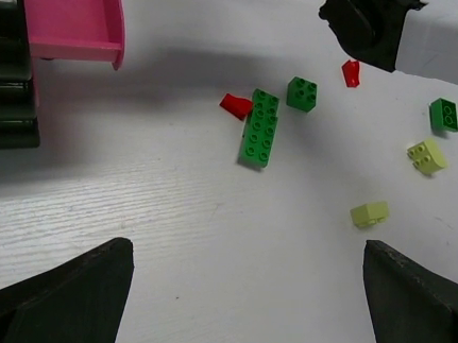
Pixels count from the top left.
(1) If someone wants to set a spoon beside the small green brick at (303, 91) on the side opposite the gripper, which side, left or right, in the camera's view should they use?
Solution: right
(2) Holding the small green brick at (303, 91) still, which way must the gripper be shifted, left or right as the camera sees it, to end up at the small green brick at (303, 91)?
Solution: right
